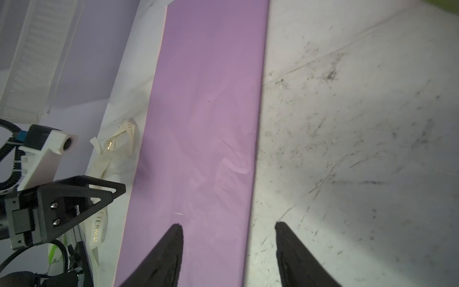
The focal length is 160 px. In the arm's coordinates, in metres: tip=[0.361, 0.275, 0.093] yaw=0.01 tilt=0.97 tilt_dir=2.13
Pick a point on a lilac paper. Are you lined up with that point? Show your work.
Lilac paper: pixel (193, 181)
Spot straight below the gripper: (272, 216)
Gap right in the image ≈ -0.107 m
Gap up in the image ≈ 0.034 m
Image right, in the arm's axes = (cos(yaw), sin(yaw)) = (cos(0.01), sin(0.01)) = (1.000, 0.010)
Image up, in the arm's axes = (-sin(yaw), cos(yaw)) = (-0.010, 1.000)
Move = gap right × image right + gap up × image up = -0.107 × (1.000, 0.010) + 0.034 × (-0.010, 1.000) = (-0.107, 0.033) m
Target = tip + move = (0.361, 0.275) + (-0.107, 0.033) = (0.254, 0.308) m
Distance to move = √((-0.107)² + 0.033²) = 0.112 m
Lined up (within 0.02 m)? 0.112 ≥ 0.02, so no
